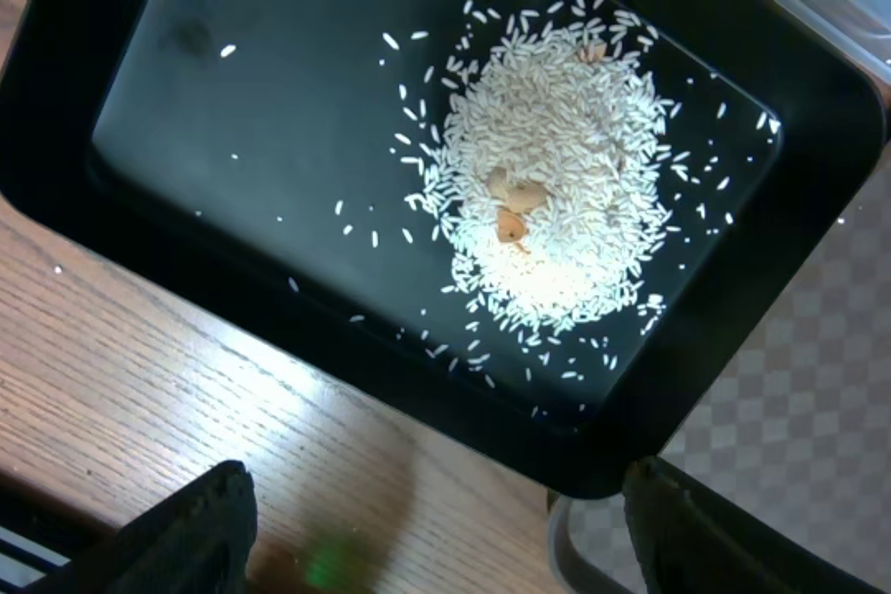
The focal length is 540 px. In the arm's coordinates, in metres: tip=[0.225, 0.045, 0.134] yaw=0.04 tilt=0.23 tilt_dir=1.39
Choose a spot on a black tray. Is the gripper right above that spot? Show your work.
Black tray: at (111, 162)
Spot straight below the gripper: (418, 299)
Error right in the image ~ -0.124 m
Error up in the image ~ 0.057 m
Image right, in the arm's axes = (cos(yaw), sin(yaw)) = (cos(0.04), sin(0.04)) = (0.999, 0.040)
Image up, in the arm's axes = (-sin(yaw), cos(yaw)) = (-0.040, 0.999)
Move = error right * image right + error up * image up = -0.124 * (0.999, 0.040) + 0.057 * (-0.040, 0.999) = (-0.126, 0.052) m
New position = tip + move = (0.225, 0.045) + (-0.126, 0.052) = (0.099, 0.097) m
Length of the move = sqrt((-0.126)**2 + 0.052**2) = 0.136 m
Lined up (within 0.02 m)? 0.136 >= 0.02, so no
